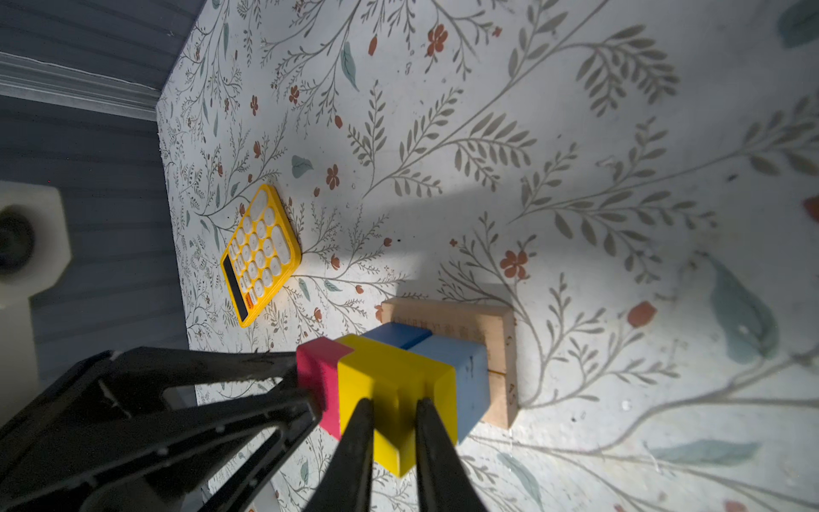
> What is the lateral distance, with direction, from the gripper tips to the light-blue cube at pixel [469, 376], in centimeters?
Right 3.2 centimeters.
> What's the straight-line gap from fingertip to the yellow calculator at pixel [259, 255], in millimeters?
Approx. 232 millimeters.
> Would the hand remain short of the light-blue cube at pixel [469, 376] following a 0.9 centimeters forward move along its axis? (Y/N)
Y.
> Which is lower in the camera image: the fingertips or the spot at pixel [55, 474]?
The spot at pixel [55, 474].
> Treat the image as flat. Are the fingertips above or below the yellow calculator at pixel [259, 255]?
Below.
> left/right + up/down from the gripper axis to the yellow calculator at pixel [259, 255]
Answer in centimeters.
Left 12.9 centimeters / down 4.3 centimeters.
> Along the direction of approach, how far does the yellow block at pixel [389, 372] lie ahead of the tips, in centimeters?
Approx. 1.0 centimeters.
